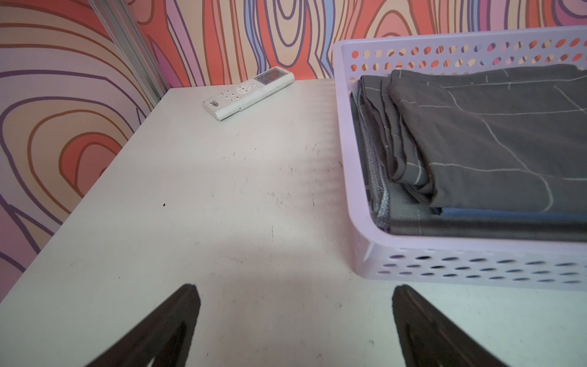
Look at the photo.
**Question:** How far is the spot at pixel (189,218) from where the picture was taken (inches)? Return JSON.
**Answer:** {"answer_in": 8.5}

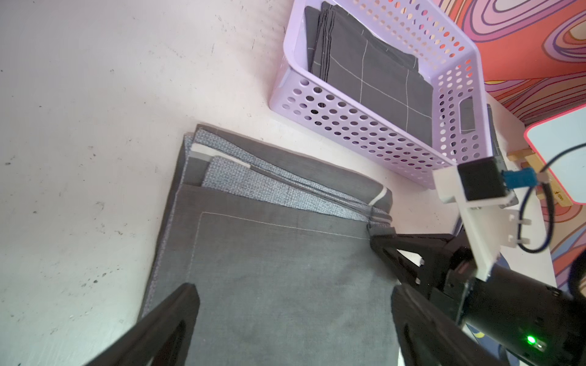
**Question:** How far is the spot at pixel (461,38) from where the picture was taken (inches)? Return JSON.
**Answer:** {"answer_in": 13.9}

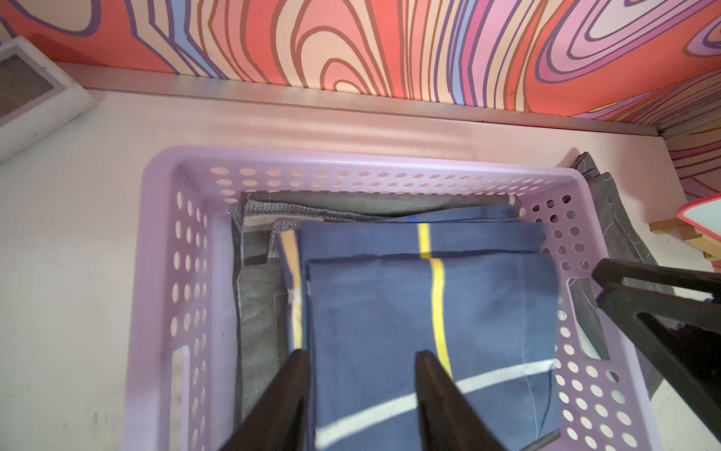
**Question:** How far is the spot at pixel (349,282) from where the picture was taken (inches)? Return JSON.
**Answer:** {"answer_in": 6.9}

